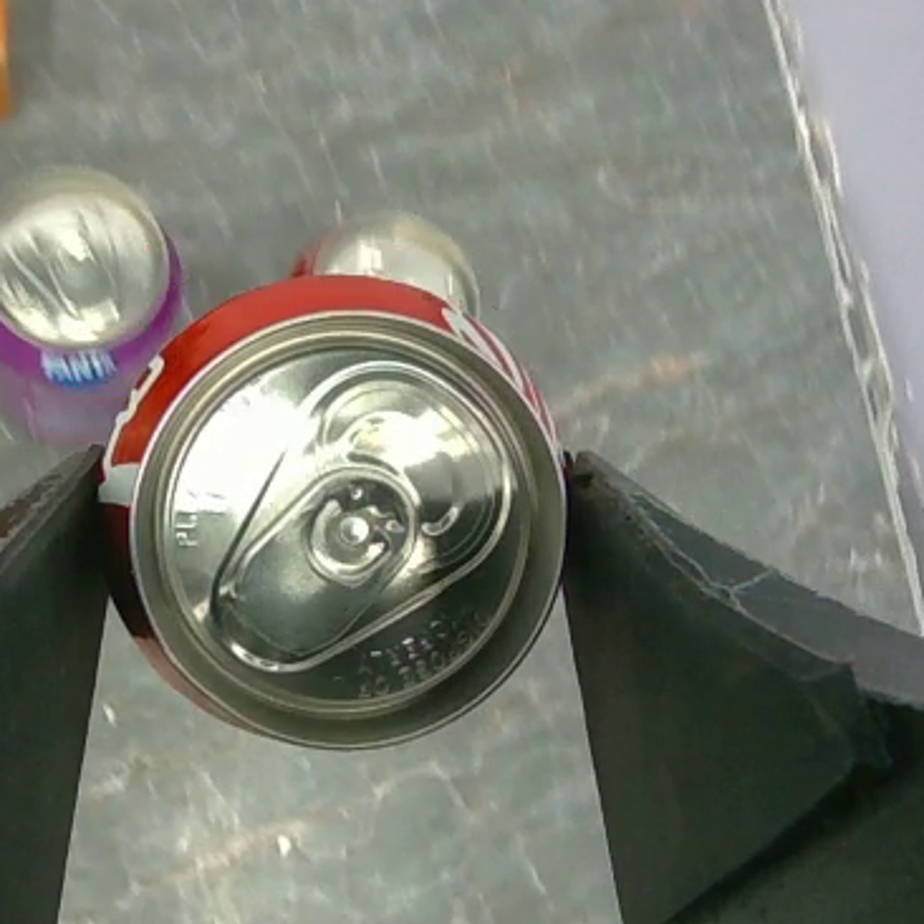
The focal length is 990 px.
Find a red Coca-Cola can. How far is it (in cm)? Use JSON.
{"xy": [331, 496], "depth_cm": 12.1}
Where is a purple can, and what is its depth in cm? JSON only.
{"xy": [74, 271], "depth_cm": 28.2}
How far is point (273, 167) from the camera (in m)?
0.434
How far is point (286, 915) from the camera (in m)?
0.348
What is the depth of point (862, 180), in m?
0.531
